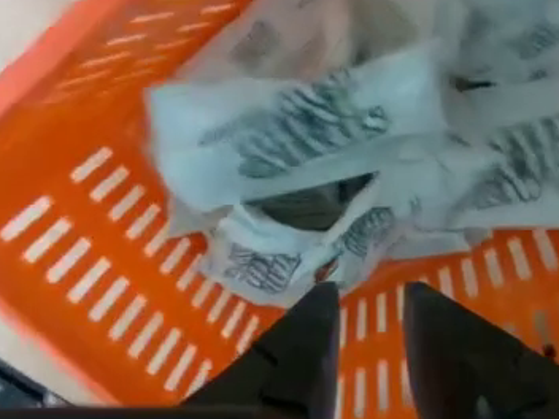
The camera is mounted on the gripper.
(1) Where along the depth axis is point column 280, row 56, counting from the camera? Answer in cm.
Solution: 10.7 centimeters
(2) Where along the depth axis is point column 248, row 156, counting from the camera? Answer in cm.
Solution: 10.6 centimeters
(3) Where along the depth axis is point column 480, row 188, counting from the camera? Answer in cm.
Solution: 11.5 centimeters
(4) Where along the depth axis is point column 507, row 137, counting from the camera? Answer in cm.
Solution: 11.1 centimeters
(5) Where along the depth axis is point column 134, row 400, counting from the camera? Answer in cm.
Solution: 13.3 centimeters
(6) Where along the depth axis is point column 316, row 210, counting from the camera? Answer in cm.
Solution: 12.2 centimeters
